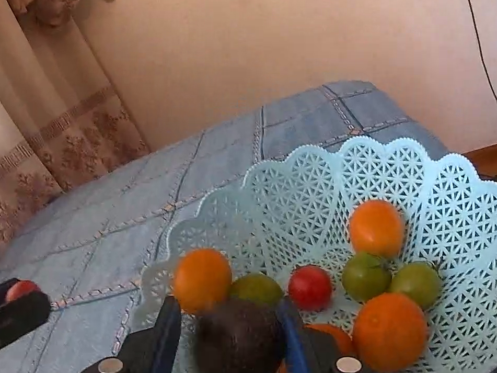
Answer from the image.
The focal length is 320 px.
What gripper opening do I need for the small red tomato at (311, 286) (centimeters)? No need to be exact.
Approx. 3 cm.
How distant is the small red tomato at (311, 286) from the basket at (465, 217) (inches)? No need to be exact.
Approx. 4 in.
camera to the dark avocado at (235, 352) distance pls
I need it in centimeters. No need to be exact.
Approx. 10 cm.
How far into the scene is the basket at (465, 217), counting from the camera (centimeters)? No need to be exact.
Approx. 15 cm.
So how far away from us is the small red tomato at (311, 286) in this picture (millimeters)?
Approx. 180 mm.
